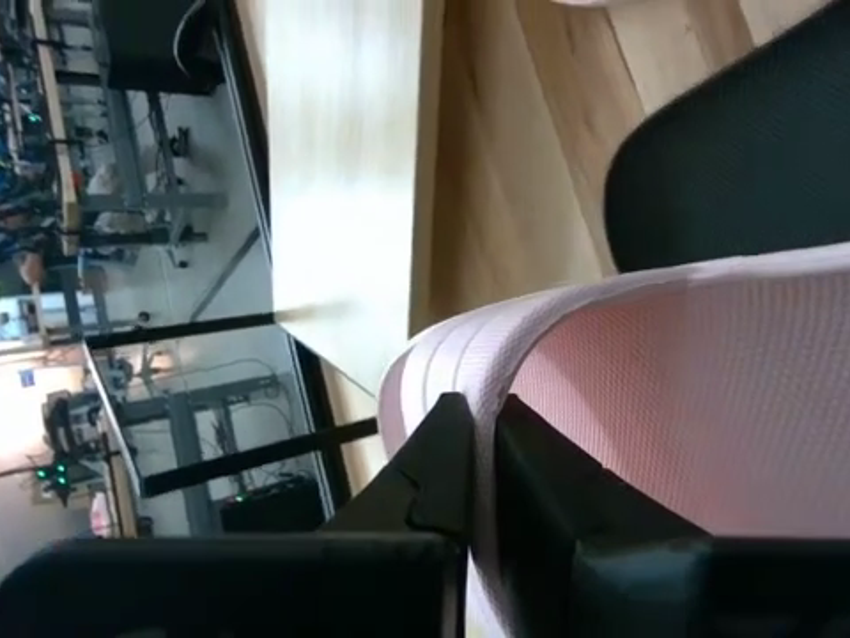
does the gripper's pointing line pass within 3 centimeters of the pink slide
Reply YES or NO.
NO

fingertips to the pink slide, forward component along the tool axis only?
2.0 centimeters

